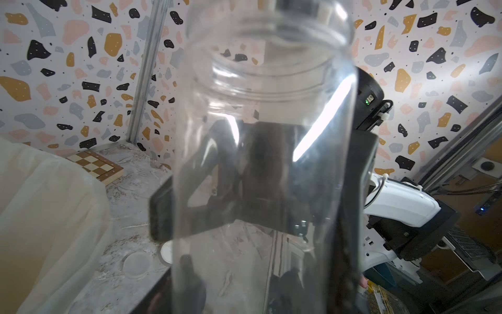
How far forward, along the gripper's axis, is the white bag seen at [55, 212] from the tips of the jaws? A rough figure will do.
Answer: 7 centimeters
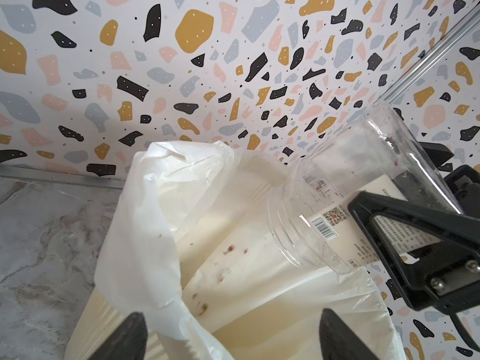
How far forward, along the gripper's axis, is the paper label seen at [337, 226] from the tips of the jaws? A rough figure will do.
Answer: 6 centimeters
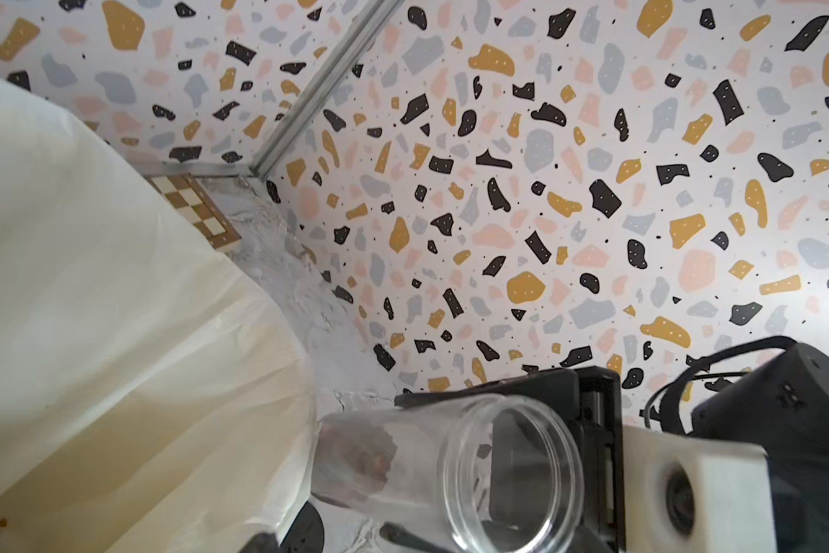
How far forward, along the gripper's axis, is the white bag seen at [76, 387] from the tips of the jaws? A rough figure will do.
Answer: 15 centimeters
